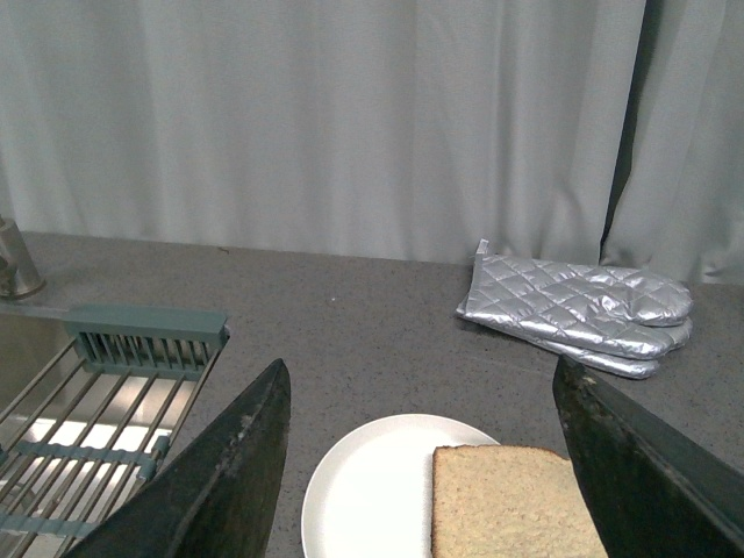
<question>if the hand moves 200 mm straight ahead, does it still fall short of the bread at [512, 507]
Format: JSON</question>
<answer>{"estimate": false}</answer>
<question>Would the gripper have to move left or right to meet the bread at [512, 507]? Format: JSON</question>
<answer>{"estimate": "right"}</answer>
